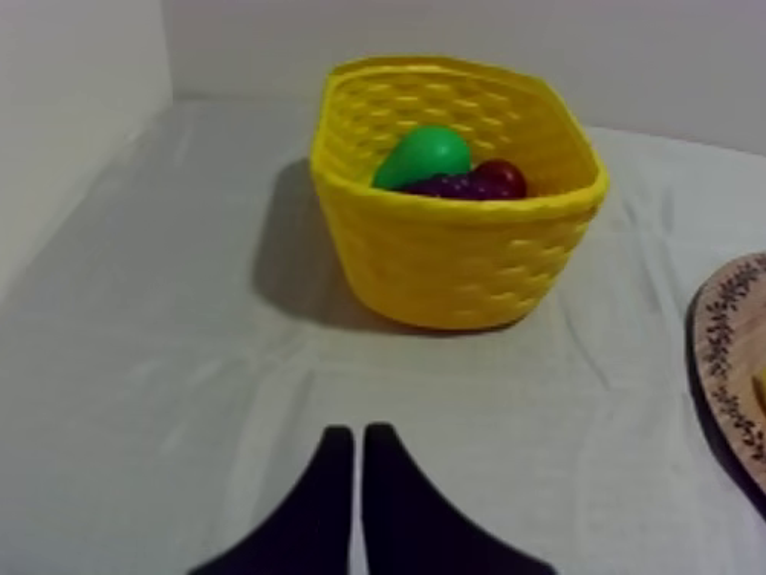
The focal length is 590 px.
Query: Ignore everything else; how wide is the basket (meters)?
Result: 0.170
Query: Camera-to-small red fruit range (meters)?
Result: 0.448
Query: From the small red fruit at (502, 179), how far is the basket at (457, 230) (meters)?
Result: 0.153
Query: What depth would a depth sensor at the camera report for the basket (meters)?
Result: 0.319
